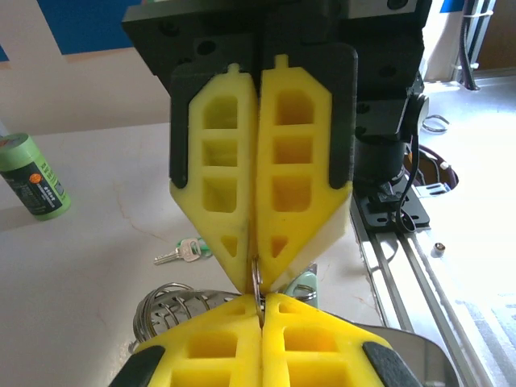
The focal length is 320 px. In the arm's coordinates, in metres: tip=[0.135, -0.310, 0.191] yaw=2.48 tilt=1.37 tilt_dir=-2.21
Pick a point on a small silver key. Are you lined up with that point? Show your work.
Small silver key: pixel (189, 250)
Going straight down, the gripper lands at: (263, 310)
Error right in the picture ≈ -0.101 m
Error up in the picture ≈ 0.186 m
Picture right, in the arm's axes = (cos(yaw), sin(yaw)) = (cos(2.48), sin(2.48)) = (-0.789, 0.614)
Picture up, in the arm's axes = (-sin(yaw), cos(yaw)) = (-0.614, -0.789)
Move = error right × picture right + error up × picture up = -0.101 × (-0.789, 0.614) + 0.186 × (-0.614, -0.789) = (-0.035, -0.209) m
New position = tip + move = (0.135, -0.310) + (-0.035, -0.209) = (0.100, -0.519) m
Length of the move = √((-0.035)² + (-0.209)²) = 0.212 m
Lined up (within 0.02 m)? 0.212 ≥ 0.02, so no
